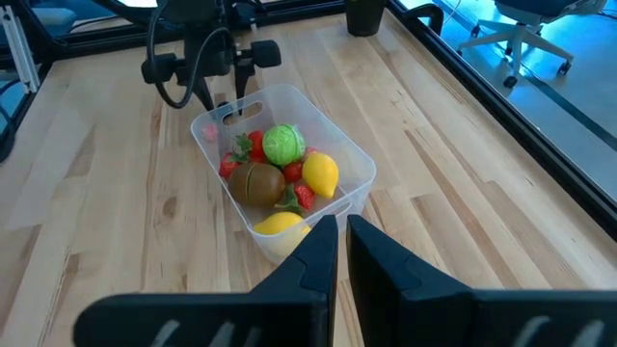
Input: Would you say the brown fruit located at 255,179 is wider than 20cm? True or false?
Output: false
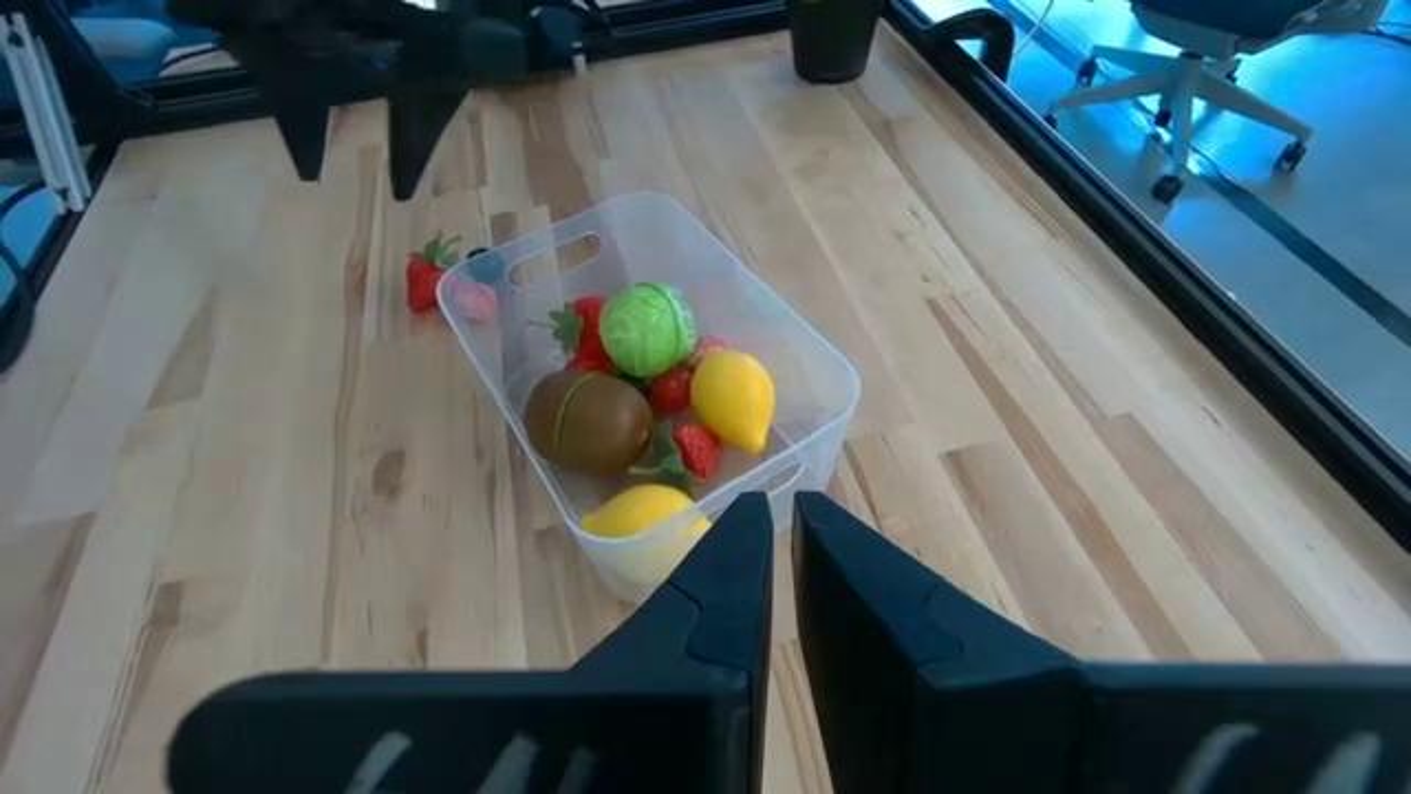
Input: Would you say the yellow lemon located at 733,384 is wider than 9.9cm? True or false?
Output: false
